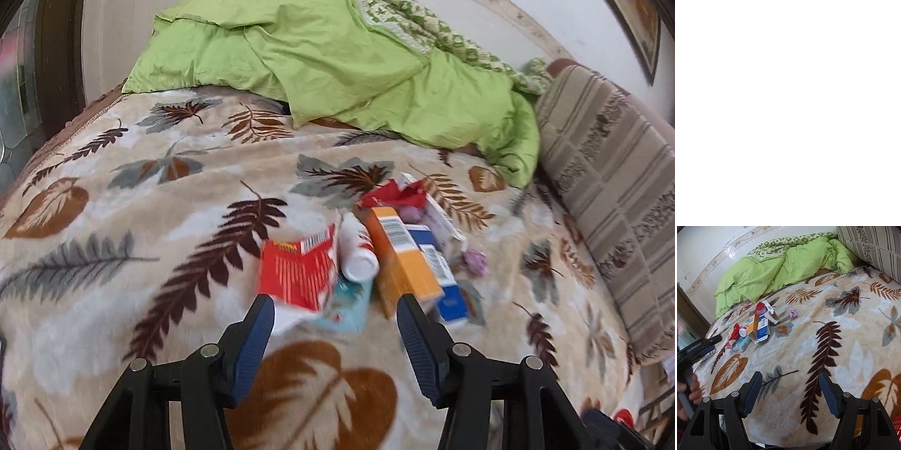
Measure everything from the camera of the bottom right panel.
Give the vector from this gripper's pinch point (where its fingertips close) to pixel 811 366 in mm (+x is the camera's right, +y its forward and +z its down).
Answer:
(38, 53, 5)

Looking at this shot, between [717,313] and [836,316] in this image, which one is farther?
[717,313]

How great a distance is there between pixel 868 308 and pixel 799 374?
244 mm

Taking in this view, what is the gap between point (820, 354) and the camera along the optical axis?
18.9 cm

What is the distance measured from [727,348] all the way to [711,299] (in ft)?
3.390

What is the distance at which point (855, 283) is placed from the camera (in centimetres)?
32.0

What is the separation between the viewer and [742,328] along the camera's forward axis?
31.5 centimetres

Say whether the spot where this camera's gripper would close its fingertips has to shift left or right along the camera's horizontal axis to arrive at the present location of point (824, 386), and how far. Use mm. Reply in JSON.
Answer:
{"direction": "right", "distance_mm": 32}

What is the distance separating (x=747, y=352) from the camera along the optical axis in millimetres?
293

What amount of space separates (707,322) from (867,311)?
1446mm

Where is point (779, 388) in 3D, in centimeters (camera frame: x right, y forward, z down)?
(-1.8, 17.5, 9.2)

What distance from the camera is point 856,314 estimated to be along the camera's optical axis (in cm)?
21.8

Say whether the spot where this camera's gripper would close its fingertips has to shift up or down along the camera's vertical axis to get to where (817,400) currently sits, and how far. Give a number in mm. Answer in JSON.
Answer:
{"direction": "down", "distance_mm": 51}

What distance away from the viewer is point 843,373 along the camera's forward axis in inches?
5.70

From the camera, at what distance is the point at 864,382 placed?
120 mm

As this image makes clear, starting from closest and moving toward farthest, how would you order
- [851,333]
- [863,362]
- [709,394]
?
[863,362], [851,333], [709,394]

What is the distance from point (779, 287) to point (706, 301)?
39.31 inches

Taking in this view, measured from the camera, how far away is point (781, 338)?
0.272 m

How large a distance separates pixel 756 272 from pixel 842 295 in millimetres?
501

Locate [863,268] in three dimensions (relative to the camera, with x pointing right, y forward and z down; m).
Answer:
(0.440, 0.410, -0.430)

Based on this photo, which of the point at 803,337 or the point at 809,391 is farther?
the point at 803,337

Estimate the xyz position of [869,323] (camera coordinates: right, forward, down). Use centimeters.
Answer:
(18.1, 18.4, -3.6)

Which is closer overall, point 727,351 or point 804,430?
point 804,430

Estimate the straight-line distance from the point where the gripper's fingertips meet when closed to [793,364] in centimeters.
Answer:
7.3

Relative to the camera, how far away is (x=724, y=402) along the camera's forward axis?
58 millimetres

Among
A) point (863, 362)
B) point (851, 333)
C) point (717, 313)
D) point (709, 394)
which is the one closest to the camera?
point (863, 362)

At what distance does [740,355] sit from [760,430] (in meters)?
0.218
